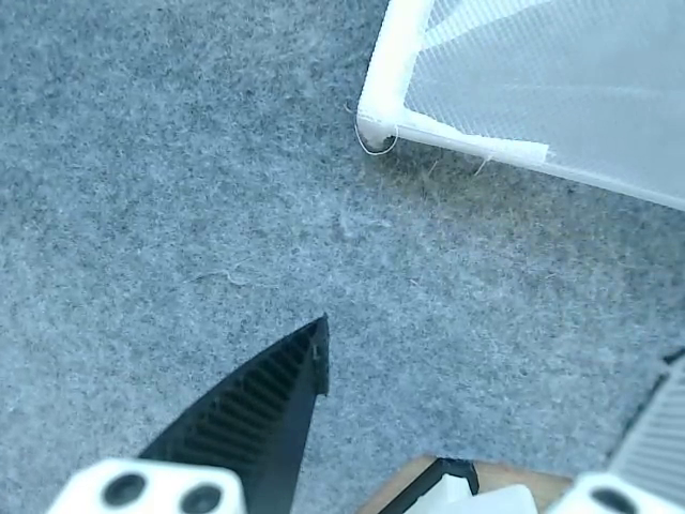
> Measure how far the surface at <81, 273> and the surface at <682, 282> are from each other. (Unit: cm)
24.1
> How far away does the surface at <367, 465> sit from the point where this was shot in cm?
21.3
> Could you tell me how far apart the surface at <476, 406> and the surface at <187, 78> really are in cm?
17.5
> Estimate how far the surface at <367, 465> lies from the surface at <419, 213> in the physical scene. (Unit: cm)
11.3
